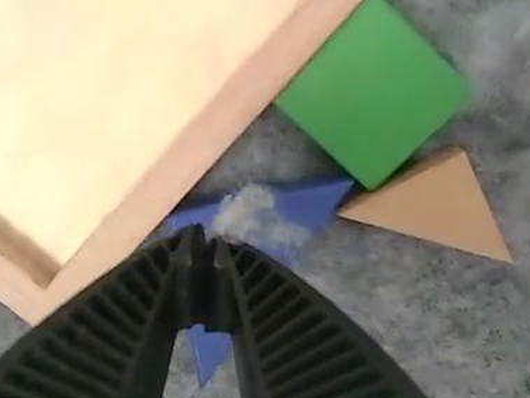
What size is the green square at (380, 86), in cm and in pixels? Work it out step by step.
Actual size ≈ 3.6 cm
Endpoints: (322, 145), (425, 42)
Size in the image = √((425 - 322)² + (145 - 42)²) = 146 px
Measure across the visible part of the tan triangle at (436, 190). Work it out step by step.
Actual size ≈ 2.4 cm
Endpoints: (423, 240), (448, 150)
Size in the image = √((448 - 423)² + (240 - 150)²) = 93 px
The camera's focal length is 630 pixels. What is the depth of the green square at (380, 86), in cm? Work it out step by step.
Distance from the camera = focal length · actual size / size in the image = 630 · 3.6 / 146 = 15.5 cm
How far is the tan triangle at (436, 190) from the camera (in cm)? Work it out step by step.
Distance from the camera = focal length · actual size / size in the image = 630 · 2.4 / 93 = 16.3 cm
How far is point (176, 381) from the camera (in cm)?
17.8
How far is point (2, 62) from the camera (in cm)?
15.8
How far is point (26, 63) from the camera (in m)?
0.158
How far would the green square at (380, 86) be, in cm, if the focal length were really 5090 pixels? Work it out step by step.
Distance from the camera = focal length · actual size / size in the image = 5090 · 3.6 / 146 = 125.5 cm
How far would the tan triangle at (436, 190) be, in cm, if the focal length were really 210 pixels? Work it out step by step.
Distance from the camera = focal length · actual size / size in the image = 210 · 2.4 / 93 = 5.4 cm
